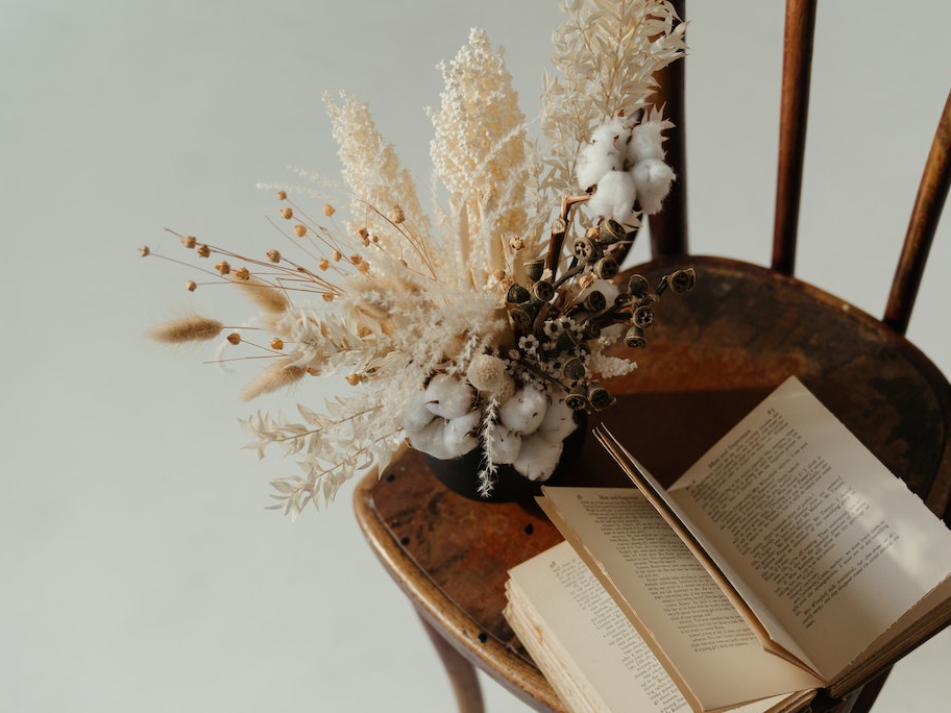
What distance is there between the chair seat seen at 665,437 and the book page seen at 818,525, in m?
Straight line: 0.160 m.

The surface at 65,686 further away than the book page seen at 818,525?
yes

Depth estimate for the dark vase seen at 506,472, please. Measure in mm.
Estimated at 1100 mm.

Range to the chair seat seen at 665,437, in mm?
Approximately 1197 mm.

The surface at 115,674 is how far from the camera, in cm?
It's roughly 166.1 cm from the lens.

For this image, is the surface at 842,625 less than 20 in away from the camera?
no

